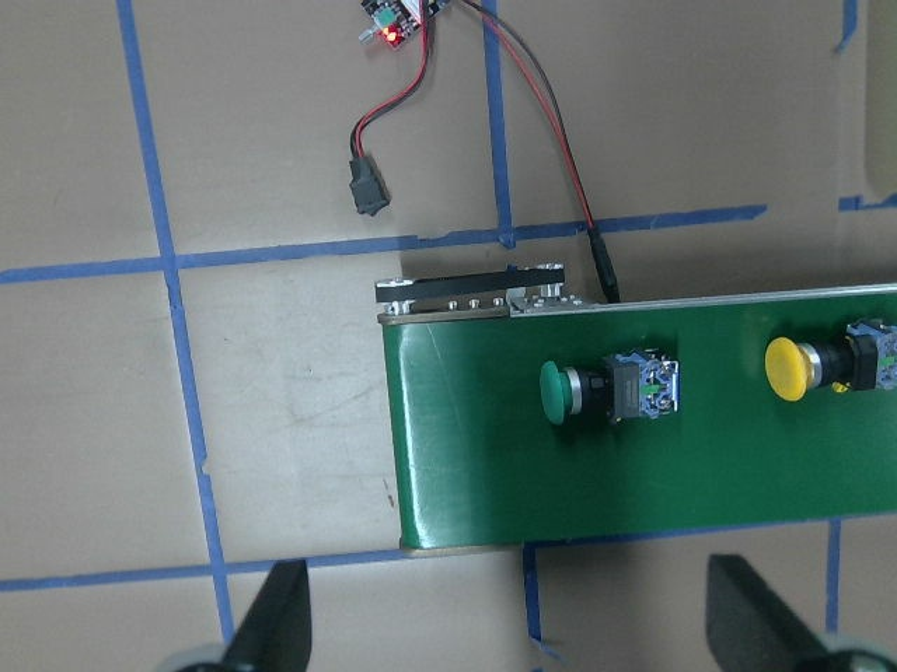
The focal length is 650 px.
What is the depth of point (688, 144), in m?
0.45
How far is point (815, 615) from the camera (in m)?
0.52
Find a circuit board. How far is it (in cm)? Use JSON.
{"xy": [407, 24], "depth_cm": 42.8}
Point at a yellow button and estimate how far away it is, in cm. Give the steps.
Location: (789, 370)
Edges: (789, 339), (789, 399)
Apparent size = 399 - 339 = 60 px
True size ≈ 3.7 cm
Distance from the camera = focal length * true size / apparent size = 650 * 3.7 / 60 = 40.1 cm
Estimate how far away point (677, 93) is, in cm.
44.5
